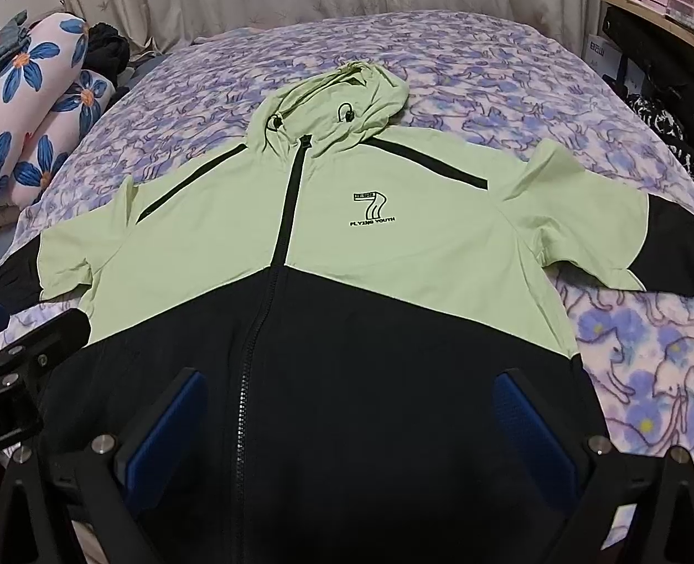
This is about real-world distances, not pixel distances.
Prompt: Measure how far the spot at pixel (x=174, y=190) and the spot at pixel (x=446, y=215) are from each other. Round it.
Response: 0.39 meters

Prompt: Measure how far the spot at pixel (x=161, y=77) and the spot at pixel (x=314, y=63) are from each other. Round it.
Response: 0.60 meters

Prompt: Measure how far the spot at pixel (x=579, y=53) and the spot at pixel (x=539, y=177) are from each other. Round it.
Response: 1.16 meters

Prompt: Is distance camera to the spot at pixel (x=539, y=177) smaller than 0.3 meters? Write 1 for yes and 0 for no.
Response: 0

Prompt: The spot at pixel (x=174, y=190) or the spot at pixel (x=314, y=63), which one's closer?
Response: the spot at pixel (x=174, y=190)

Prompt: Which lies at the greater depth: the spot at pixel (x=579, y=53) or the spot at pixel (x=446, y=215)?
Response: the spot at pixel (x=579, y=53)

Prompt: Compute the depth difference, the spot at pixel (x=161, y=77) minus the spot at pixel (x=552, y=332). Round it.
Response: 0.61 meters

